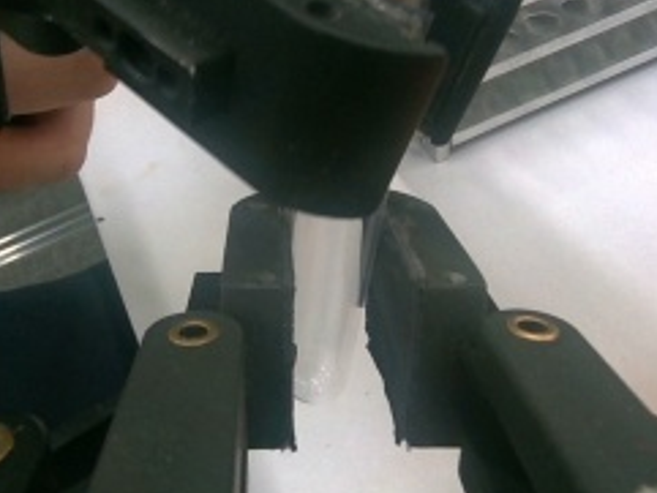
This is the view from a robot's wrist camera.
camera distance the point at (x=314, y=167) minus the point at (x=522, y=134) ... -0.232 meters
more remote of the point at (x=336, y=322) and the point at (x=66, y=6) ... The point at (x=336, y=322)
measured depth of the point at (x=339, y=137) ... 0.061 meters
